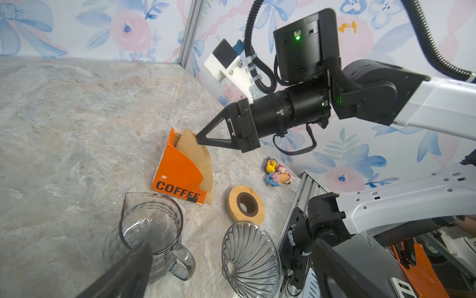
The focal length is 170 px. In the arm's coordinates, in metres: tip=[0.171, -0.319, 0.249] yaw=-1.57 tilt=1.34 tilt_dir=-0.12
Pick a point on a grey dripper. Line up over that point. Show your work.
Grey dripper: pixel (251, 255)
Where the gripper would land: below the picture
Offset right in the picture ≈ 0.138 m
Offset up in the picture ≈ 0.076 m
Picture right, in the arm's axes = (cos(yaw), sin(yaw)) = (cos(-1.57), sin(-1.57)) = (0.001, -1.000)
Picture up, in the arm's axes = (-sin(yaw), cos(yaw)) = (1.000, 0.001)
Move = offset right × picture right + offset up × picture up = 0.138 × (0.001, -1.000) + 0.076 × (1.000, 0.001) = (0.076, -0.138) m
Target = tip + move = (0.171, -0.319) + (0.076, -0.138) = (0.247, -0.457) m
Length of the move = √(0.076² + (-0.138)²) = 0.158 m
Lined up to begin with (within 0.02 m)? 0.158 ≥ 0.02, so no
